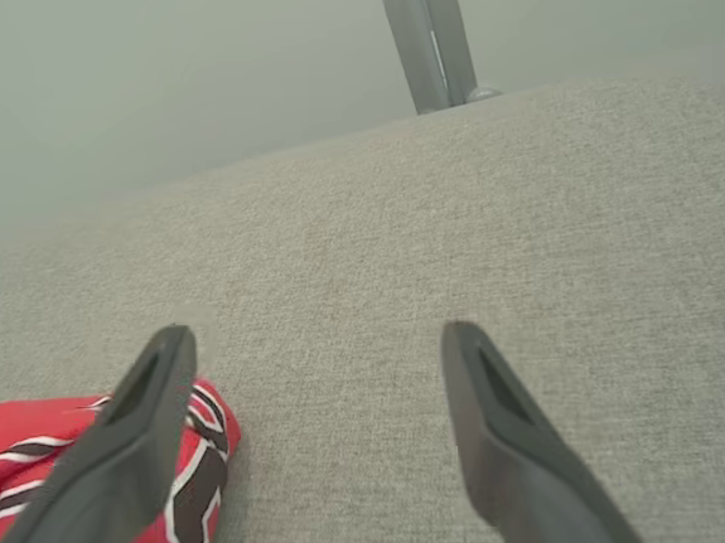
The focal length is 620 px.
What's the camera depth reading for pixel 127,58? 67.8 centimeters
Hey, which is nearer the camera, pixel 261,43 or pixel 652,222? Pixel 652,222
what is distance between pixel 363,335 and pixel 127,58 57.3 centimeters
